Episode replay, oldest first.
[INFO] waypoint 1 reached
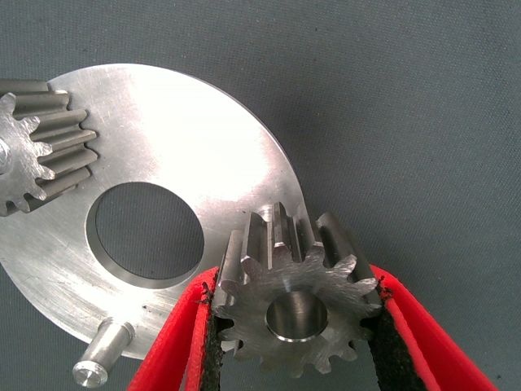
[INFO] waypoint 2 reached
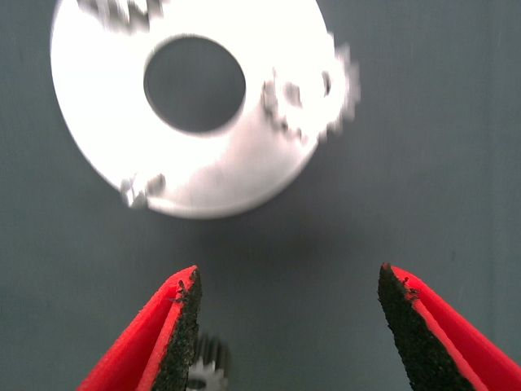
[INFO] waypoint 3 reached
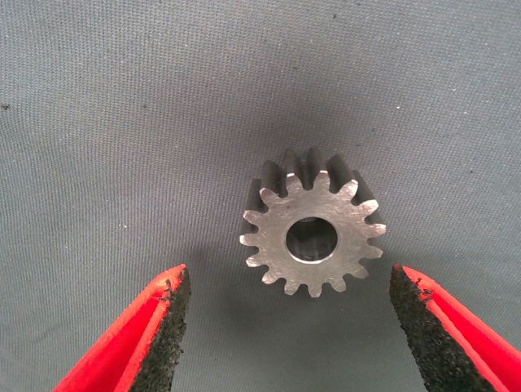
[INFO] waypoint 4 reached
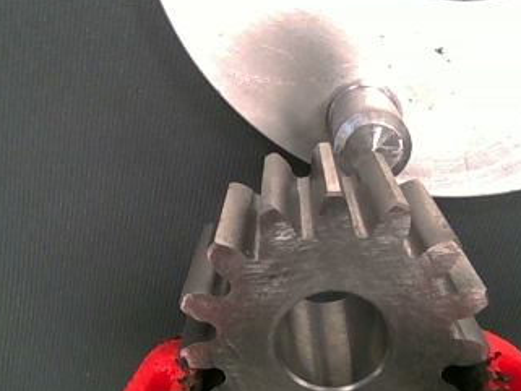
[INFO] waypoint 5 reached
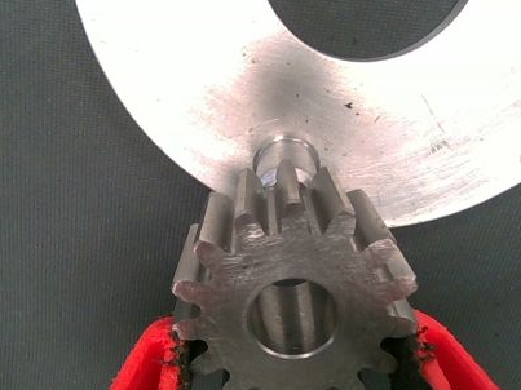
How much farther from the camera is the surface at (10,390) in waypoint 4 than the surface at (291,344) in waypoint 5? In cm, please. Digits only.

9.6

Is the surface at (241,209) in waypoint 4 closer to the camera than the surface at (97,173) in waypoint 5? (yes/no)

yes

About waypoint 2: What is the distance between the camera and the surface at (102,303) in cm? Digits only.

20.3

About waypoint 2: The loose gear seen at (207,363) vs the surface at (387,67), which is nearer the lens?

surface at (387,67)

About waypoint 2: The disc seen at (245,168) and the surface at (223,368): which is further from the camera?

surface at (223,368)

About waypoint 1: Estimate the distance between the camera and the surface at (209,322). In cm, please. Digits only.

7.3

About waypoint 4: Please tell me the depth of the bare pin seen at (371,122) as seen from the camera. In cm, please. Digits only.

11.4

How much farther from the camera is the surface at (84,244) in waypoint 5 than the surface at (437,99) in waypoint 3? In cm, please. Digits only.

4.9

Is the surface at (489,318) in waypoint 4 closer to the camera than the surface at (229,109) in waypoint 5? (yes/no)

no

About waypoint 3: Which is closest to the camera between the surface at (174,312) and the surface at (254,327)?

surface at (174,312)

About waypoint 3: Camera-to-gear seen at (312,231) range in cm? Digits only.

10.3

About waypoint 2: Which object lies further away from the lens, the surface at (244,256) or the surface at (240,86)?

surface at (244,256)

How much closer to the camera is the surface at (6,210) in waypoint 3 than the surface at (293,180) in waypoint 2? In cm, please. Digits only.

5.7

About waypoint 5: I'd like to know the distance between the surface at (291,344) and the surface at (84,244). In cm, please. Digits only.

8.5

